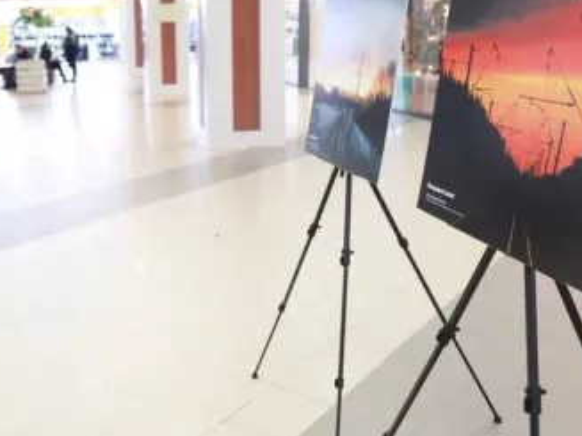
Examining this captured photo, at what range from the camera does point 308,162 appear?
821 cm

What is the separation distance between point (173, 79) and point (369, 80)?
522 inches

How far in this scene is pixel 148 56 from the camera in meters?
15.2

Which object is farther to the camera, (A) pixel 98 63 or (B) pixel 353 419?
(A) pixel 98 63

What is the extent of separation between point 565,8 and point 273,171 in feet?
20.2

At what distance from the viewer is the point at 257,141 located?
9350mm

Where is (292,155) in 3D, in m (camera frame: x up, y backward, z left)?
(0.65, -8.69, -0.01)

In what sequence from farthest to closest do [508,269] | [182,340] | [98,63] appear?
1. [98,63]
2. [508,269]
3. [182,340]

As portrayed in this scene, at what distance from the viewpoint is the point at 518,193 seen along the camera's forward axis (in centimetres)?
174

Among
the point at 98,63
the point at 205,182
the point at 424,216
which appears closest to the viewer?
the point at 424,216

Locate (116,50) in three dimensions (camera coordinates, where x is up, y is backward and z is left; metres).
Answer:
(7.50, -35.93, 7.78)

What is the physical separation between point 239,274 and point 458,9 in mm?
2820

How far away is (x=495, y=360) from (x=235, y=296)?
1332 millimetres

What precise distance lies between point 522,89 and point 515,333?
7.65 feet

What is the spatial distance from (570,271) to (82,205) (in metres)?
5.18

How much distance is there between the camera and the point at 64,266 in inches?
186

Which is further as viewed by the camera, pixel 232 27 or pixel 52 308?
pixel 232 27

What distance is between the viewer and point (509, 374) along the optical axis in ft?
11.3

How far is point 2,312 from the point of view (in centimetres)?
397

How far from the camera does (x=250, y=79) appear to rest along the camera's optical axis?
9.24 meters

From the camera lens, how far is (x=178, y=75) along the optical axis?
15480 mm

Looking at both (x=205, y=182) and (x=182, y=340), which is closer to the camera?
(x=182, y=340)

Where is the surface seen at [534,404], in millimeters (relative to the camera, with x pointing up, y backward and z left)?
(-354, -1647, -455)
